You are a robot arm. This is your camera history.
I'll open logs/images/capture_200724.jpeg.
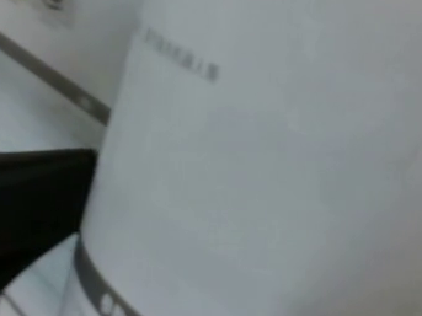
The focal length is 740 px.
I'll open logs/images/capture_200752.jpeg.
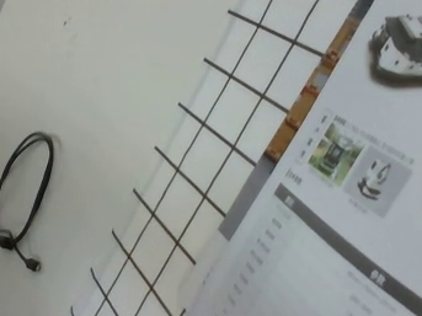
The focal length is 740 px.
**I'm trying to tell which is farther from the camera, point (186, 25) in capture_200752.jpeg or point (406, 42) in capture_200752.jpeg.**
I'd go with point (186, 25) in capture_200752.jpeg.

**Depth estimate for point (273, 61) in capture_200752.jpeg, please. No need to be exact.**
It's 53 cm away.

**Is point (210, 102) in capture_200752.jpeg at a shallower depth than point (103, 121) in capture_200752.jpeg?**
Yes

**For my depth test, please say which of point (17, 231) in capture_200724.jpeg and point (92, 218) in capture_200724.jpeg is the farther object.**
Point (17, 231) in capture_200724.jpeg, by depth.

